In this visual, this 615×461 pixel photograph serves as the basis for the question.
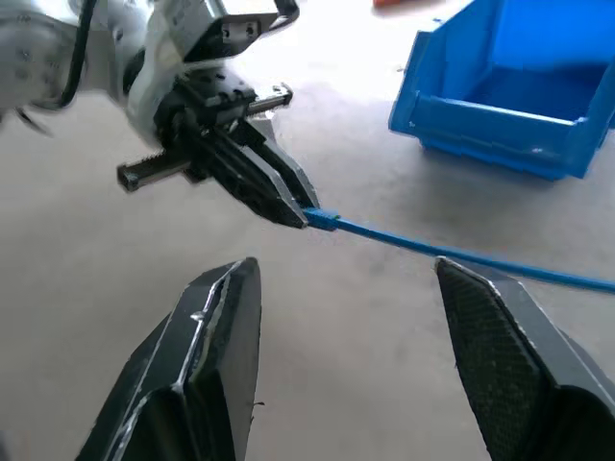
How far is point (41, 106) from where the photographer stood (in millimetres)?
229

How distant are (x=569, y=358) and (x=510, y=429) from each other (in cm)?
1.7

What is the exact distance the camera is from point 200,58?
197mm

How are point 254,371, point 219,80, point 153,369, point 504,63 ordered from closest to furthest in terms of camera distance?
1. point 153,369
2. point 254,371
3. point 219,80
4. point 504,63

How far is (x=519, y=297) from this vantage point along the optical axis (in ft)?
0.236

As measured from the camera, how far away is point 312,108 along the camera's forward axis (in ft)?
1.160

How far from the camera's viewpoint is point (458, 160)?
0.270 meters

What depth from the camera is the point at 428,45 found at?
255 mm

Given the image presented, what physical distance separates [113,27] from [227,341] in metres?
0.218

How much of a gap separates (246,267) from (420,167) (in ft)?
0.706

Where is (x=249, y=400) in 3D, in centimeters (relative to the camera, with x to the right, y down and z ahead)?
(-1.1, 3.5, 7.7)

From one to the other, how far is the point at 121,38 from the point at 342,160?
16.4 cm

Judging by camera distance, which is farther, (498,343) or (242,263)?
(242,263)

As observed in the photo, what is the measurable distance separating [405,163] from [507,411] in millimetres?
231

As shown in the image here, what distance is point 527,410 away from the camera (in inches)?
2.41

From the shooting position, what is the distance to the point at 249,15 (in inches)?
7.09

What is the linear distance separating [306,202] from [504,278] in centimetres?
13.2

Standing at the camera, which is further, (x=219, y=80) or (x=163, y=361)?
(x=219, y=80)

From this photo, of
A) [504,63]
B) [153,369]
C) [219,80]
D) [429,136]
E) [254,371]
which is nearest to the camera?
[153,369]

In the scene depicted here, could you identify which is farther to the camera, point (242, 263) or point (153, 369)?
point (242, 263)

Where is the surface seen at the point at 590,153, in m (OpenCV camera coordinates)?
(0.166, -0.044, 0.216)

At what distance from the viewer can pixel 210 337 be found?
0.065 m

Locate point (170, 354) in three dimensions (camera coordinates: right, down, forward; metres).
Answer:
(-0.022, 0.021, 0.062)
